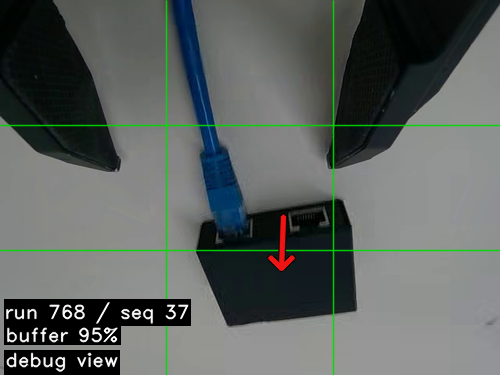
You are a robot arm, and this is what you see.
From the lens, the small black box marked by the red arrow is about 12 centimetres away.
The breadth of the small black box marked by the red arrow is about 6 centimetres.
